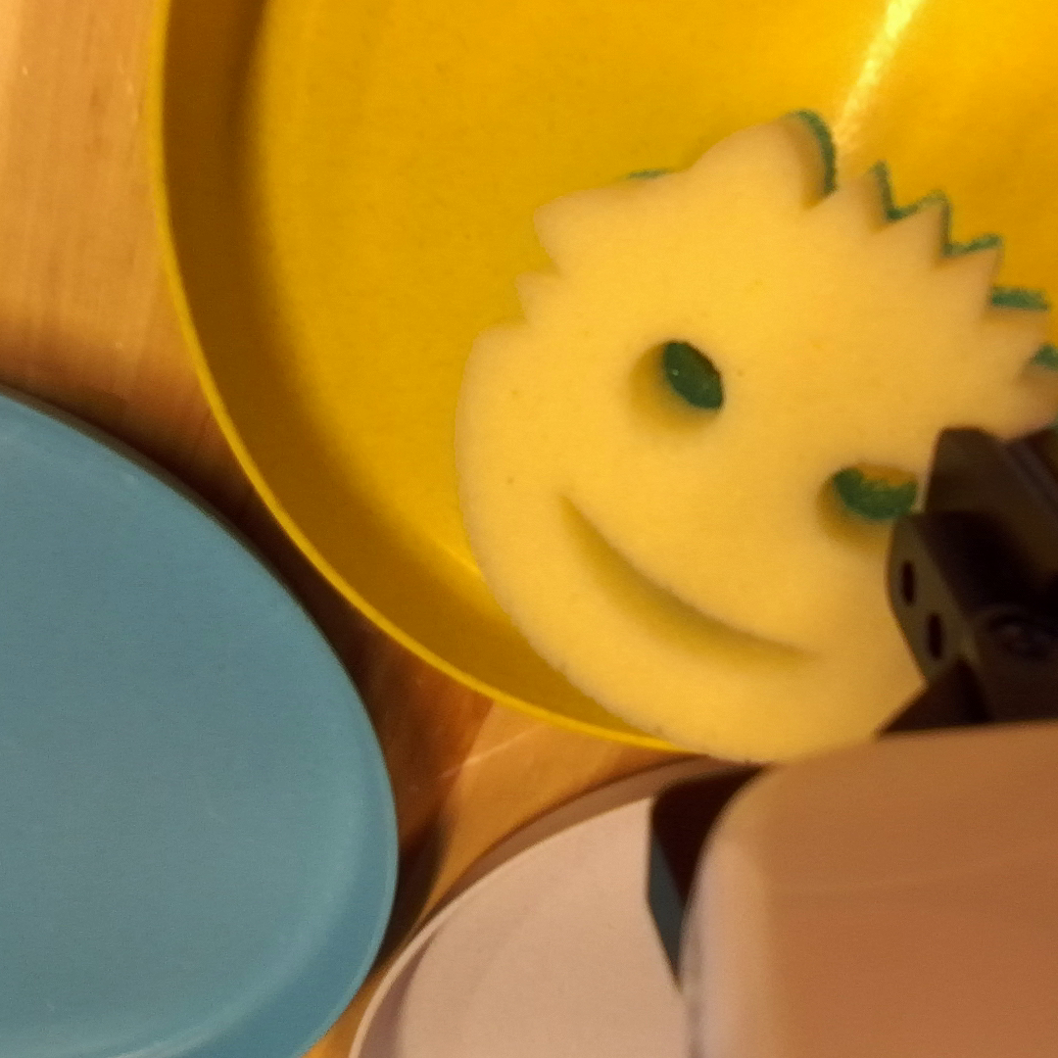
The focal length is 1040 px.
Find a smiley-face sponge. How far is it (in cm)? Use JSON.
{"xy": [732, 376], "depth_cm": 14.8}
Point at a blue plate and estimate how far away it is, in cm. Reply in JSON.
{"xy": [20, 817], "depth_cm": 27.4}
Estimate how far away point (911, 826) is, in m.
0.07
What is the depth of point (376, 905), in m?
0.27
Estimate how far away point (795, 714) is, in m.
0.17
